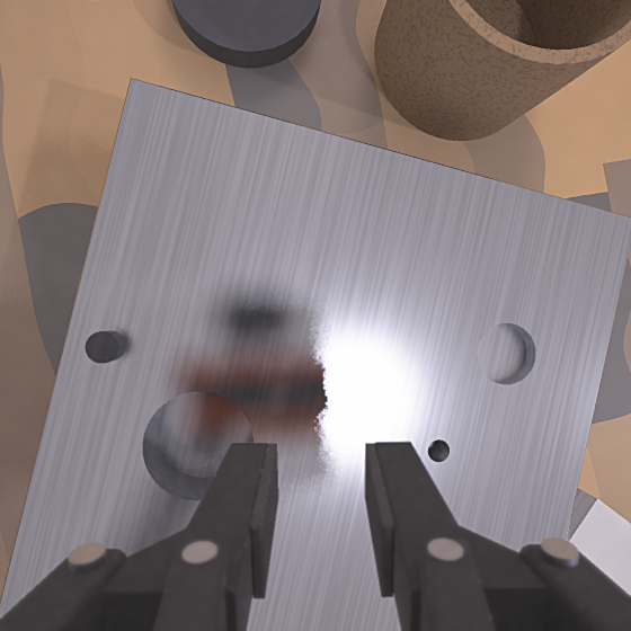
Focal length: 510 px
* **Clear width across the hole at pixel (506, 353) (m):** 0.022 m
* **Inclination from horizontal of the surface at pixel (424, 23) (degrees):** 89 deg
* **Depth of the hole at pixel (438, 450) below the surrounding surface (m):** 0.011 m
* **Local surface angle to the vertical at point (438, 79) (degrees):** 2 deg
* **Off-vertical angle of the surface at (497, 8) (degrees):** 90 deg
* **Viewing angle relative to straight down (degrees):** 6 deg
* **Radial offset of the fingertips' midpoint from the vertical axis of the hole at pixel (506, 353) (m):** 0.076 m
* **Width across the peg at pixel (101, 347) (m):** 0.010 m
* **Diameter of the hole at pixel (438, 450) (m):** 0.008 m
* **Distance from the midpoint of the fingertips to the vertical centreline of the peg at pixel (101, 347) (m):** 0.065 m
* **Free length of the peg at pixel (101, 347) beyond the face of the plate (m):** 0.009 m
